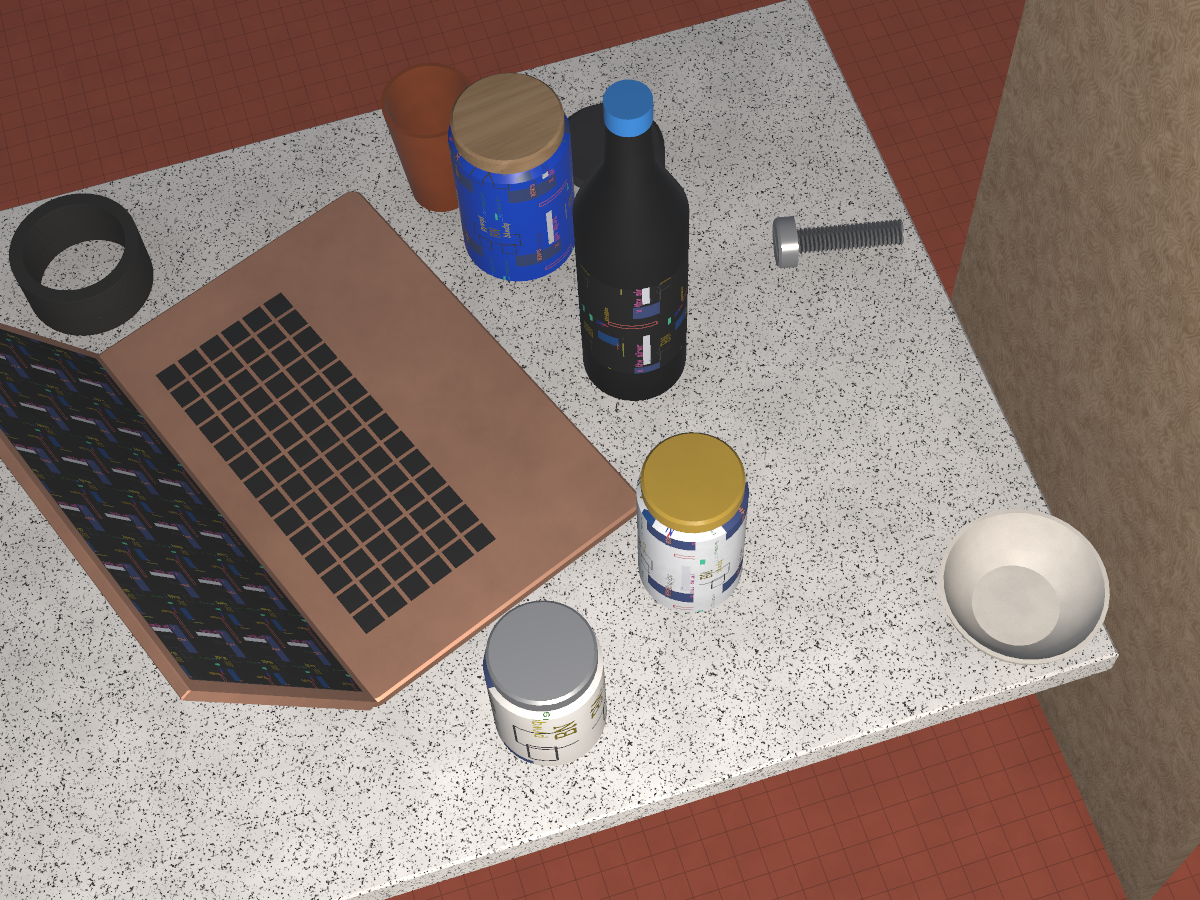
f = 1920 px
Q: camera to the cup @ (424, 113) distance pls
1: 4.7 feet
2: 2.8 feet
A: 1: 4.7 feet
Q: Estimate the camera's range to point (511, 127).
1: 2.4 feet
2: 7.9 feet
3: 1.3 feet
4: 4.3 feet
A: 4: 4.3 feet
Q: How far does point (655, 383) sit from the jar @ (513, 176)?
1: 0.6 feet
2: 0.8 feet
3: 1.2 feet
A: 1: 0.6 feet
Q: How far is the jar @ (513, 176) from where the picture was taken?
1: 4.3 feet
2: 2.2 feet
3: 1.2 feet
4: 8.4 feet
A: 1: 4.3 feet
